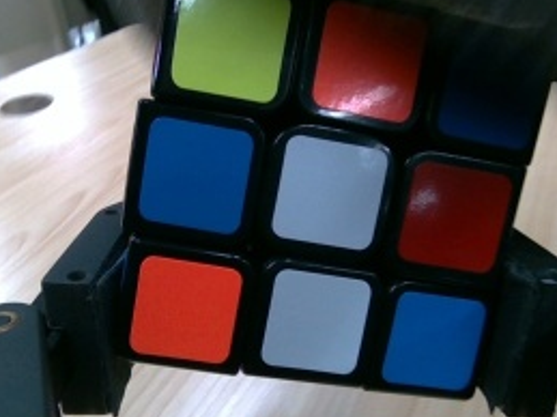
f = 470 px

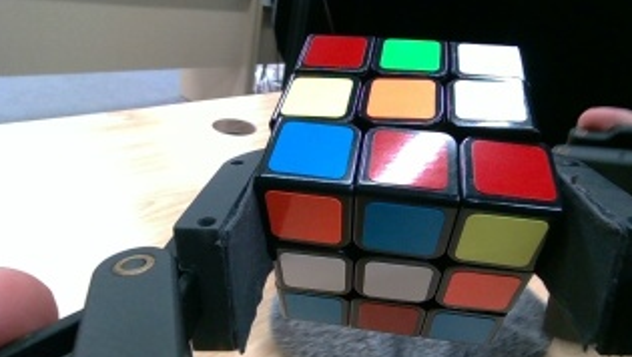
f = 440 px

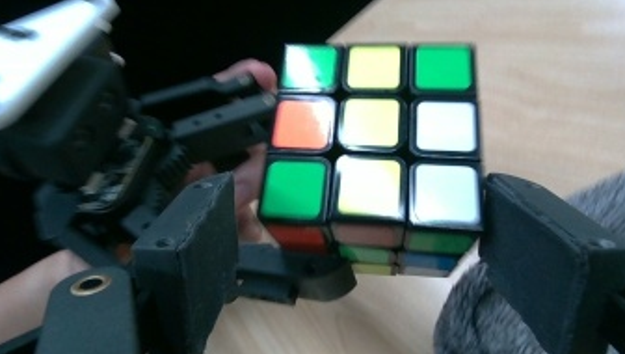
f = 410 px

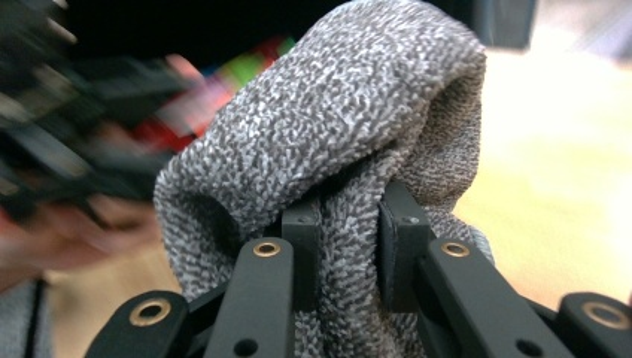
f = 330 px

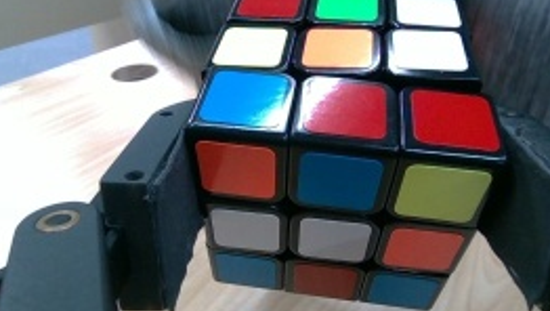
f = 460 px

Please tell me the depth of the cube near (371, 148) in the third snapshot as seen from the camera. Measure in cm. 9.6 centimeters, roughly.
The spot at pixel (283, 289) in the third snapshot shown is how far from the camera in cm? It's 13.4 centimeters away.
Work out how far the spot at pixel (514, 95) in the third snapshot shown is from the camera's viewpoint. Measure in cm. I'd say 28.7 centimeters.
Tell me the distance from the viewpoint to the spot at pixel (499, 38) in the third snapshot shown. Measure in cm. Maybe 34.7 centimeters.
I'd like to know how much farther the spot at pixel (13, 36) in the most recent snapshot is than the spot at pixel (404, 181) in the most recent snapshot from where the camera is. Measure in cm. Looks like 142.5 centimeters.
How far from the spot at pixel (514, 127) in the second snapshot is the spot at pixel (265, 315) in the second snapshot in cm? It's about 20.9 centimeters.
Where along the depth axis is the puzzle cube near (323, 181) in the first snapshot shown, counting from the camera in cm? 7.7 centimeters or so.
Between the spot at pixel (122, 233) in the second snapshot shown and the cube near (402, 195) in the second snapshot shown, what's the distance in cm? roughly 27.4 centimeters
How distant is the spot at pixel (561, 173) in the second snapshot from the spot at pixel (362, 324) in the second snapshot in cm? Close to 6.8 centimeters.
